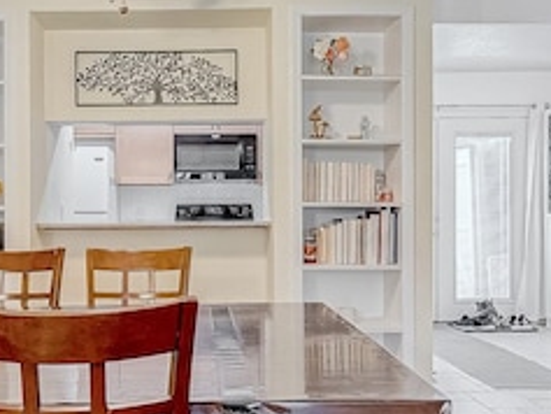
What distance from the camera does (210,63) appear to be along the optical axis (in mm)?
4111

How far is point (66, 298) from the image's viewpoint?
159 inches

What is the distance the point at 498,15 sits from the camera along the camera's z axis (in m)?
4.69

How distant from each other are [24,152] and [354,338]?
2.33m

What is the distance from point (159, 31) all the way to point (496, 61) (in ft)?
12.4

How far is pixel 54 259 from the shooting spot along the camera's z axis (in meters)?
2.83

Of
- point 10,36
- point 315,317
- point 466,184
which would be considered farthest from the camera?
point 466,184

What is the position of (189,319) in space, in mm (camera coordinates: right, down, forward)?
(-145, 182, 1201)

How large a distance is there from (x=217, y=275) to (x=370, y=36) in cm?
161

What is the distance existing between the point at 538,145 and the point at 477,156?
1.80 ft

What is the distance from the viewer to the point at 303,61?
4.10 metres

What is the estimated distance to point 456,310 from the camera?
24.4ft

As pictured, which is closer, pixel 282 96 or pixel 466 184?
pixel 282 96

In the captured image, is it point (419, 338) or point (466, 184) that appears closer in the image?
point (419, 338)

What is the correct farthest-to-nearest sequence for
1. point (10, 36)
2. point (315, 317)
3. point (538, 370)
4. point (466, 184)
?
point (466, 184) > point (538, 370) > point (10, 36) > point (315, 317)

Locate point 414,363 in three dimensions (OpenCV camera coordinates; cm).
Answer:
(70, 81, 403)

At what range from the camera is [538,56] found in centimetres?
654

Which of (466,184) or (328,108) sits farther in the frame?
(466,184)

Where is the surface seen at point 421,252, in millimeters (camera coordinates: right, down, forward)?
(741, 229, 4008)

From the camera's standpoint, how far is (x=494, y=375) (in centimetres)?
526

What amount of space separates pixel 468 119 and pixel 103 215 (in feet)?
14.8

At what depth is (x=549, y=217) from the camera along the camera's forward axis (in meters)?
7.40

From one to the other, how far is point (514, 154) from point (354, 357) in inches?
243
